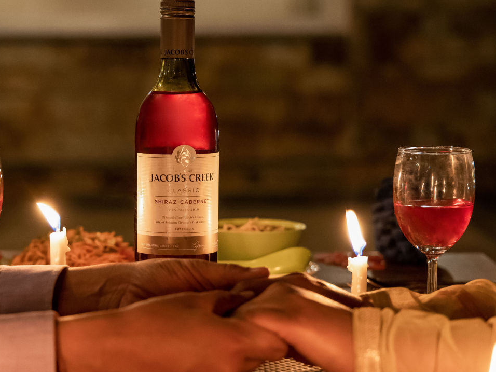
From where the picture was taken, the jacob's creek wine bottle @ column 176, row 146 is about 108.4 cm away.
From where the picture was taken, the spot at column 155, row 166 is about 98.4 cm away.
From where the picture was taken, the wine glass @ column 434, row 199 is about 99.2 cm away.
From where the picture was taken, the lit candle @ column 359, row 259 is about 95.0 cm away.
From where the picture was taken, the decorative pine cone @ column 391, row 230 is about 123.9 cm away.
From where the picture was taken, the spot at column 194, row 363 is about 75.5 cm away.
